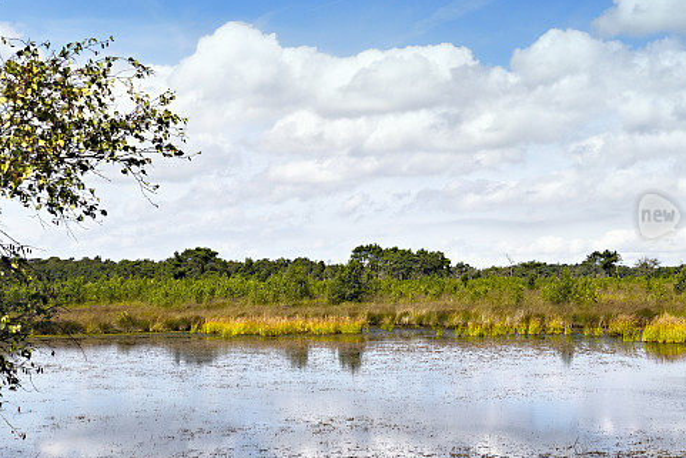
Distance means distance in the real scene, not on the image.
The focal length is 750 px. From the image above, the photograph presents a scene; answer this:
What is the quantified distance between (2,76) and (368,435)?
995cm

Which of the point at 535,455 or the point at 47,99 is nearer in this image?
the point at 47,99

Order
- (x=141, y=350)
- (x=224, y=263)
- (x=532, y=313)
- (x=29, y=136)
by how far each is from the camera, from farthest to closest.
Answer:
(x=224, y=263)
(x=532, y=313)
(x=141, y=350)
(x=29, y=136)

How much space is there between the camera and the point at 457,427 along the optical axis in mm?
14288

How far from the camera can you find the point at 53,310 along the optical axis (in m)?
5.85

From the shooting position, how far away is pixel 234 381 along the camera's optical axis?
20404mm

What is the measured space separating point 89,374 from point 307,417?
31.4ft

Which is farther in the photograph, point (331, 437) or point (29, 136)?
point (331, 437)

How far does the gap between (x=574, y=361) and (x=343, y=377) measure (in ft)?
25.8

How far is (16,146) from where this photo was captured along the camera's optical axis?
17.1 ft

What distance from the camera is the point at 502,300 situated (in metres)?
40.0

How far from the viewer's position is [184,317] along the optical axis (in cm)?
3677

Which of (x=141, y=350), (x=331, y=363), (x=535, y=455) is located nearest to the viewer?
(x=535, y=455)

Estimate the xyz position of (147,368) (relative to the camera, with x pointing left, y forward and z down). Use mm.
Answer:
(5951, 23315, 4277)

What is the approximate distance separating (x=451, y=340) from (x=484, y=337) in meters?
1.88

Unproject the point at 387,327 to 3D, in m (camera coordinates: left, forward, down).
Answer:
(-2.19, 36.49, 4.81)

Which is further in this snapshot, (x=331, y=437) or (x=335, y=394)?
(x=335, y=394)

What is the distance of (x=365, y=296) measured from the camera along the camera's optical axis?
44.6 meters

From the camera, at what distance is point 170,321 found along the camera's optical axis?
3631cm

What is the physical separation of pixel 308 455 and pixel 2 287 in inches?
297

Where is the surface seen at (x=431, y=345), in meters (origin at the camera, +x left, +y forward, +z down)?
(-3.43, 28.72, 4.51)

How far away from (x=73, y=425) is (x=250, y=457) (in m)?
4.58

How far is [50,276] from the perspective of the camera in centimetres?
7471
